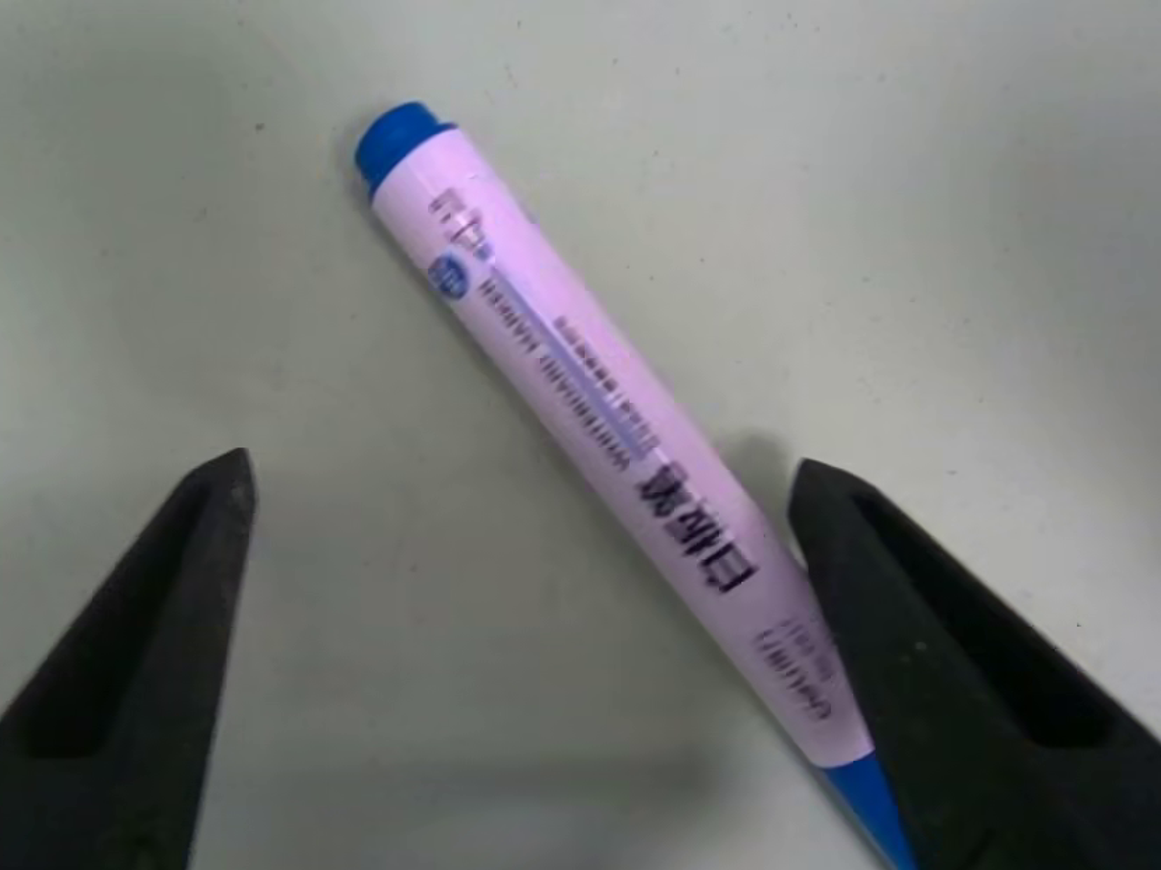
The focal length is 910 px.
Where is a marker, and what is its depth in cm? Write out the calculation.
Pixel: (459, 225)
Endpoints: (628, 531), (719, 459)
Span in the image = √((719 − 628)² + (531 − 459)²) = 116 px
Actual span ≈ 1.6 cm
Depth = focal length × actual span ÷ span in the image = 910 × 1.6 ÷ 116 = 12.6 cm
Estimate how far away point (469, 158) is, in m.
0.124
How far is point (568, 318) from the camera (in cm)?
12.3
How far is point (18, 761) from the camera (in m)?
0.074
